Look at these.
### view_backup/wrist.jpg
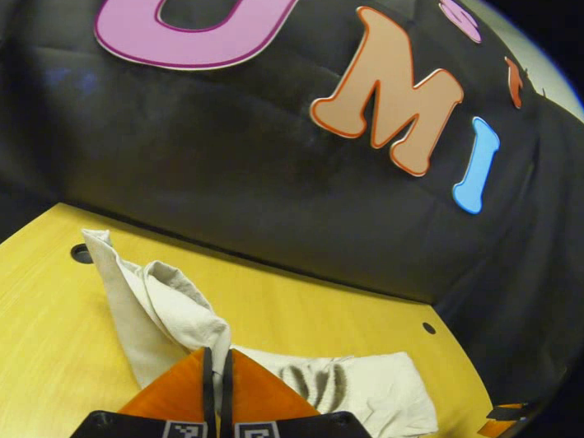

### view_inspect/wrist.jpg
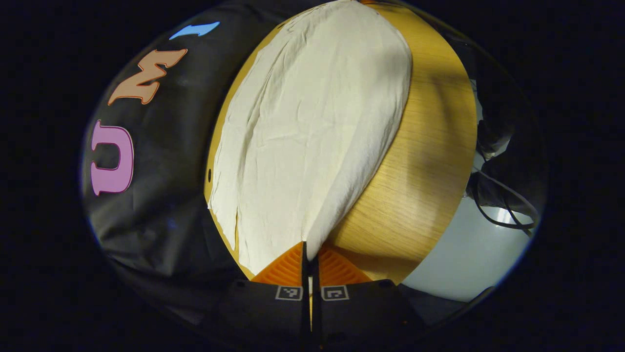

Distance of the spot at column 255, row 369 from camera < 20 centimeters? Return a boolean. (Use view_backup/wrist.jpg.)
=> True
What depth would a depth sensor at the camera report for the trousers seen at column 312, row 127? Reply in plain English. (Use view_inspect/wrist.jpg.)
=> Approximately 13.6 centimeters.
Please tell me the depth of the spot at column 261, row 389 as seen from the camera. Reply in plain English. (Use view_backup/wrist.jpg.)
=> 8.9 centimeters from the camera.
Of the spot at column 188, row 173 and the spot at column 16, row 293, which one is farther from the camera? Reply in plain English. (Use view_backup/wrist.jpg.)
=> The spot at column 188, row 173 sits farther back.
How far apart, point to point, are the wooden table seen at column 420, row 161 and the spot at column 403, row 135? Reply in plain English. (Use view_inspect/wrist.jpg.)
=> 2.3 centimeters or so.
